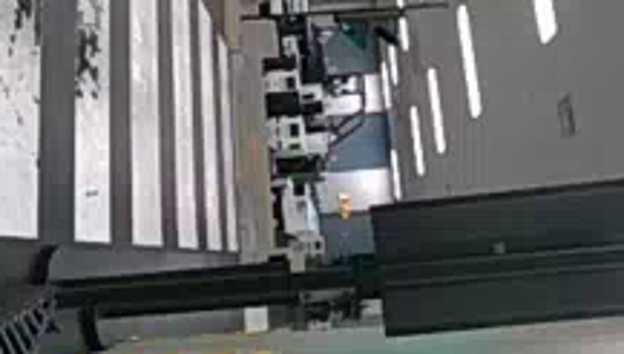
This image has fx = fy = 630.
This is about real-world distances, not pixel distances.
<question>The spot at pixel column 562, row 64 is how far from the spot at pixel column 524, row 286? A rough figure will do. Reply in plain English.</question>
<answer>roughly 9 ft</answer>
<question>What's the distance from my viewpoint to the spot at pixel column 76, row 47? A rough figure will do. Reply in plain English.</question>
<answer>Around 9 ft.</answer>
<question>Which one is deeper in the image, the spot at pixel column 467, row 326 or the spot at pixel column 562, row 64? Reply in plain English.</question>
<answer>That's the spot at pixel column 562, row 64.</answer>
